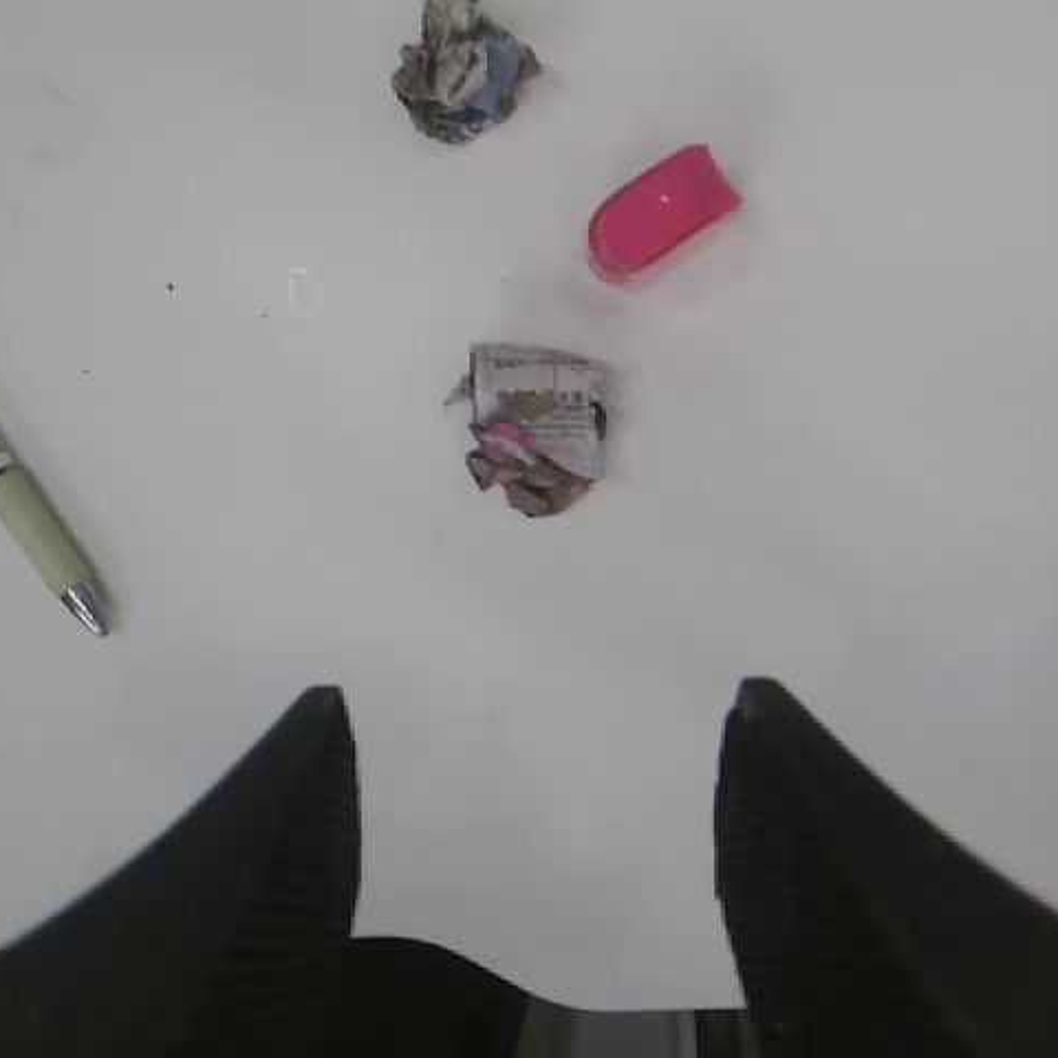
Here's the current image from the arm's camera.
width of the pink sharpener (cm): 2.0
